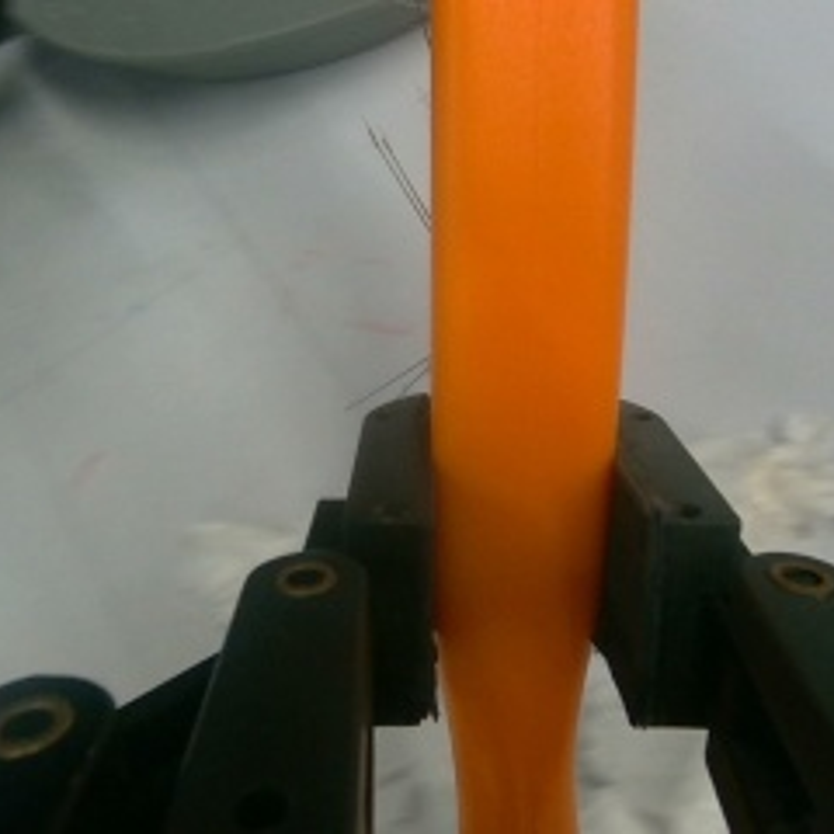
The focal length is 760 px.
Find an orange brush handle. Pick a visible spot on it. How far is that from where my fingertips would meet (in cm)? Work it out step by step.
Where the fingertips would meet: at (499, 460), depth ≈ 11.2 cm
Orange brush handle: at (536, 57), depth ≈ 7.6 cm
Forward = object depth - fingertip depth = 7.6 - 11.2 = -3.6 cm
Right of the fingertips ≈ 0.1 cm
Down from the fingertips ≈ -4.3 cm
Distance = sqrt(forward^2 + right^2 + down^2) = sqrt((-3.6)^2 + 0.1^2 + (-4.3)^2) = 5.6 cm
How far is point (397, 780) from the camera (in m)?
0.18
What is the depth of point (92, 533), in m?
0.22
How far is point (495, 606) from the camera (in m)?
0.09
